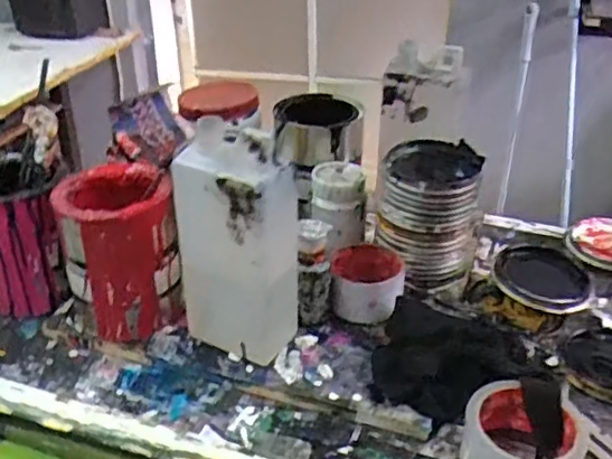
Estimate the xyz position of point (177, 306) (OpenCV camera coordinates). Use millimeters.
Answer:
(-129, 77, 679)

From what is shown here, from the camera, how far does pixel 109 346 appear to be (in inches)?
26.29

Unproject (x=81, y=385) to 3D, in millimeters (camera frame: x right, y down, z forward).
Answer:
(-214, 149, 645)

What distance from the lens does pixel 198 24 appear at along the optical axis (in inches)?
88.44

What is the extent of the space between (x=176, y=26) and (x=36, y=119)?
5.252 feet

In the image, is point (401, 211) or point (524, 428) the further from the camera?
point (401, 211)

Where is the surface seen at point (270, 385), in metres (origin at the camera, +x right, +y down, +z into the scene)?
(-0.033, 0.143, 0.621)

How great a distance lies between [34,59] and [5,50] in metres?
0.176

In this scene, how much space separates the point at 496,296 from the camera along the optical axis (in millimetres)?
728

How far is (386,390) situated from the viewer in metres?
0.605

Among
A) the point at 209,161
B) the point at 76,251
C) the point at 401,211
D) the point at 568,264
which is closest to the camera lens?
the point at 209,161

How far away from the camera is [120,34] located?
6.752 ft

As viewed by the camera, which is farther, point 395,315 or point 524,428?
point 395,315

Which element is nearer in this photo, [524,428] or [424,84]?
[524,428]

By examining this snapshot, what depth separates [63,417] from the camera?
1.811 ft

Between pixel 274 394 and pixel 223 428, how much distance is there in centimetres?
5.4

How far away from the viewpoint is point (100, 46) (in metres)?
1.906

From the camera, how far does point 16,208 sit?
0.671 meters

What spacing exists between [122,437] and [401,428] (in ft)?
0.759

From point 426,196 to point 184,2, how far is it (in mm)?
1744

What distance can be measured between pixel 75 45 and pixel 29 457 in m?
1.509

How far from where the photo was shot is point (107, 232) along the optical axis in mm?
602

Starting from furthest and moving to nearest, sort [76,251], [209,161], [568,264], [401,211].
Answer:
[568,264]
[401,211]
[76,251]
[209,161]
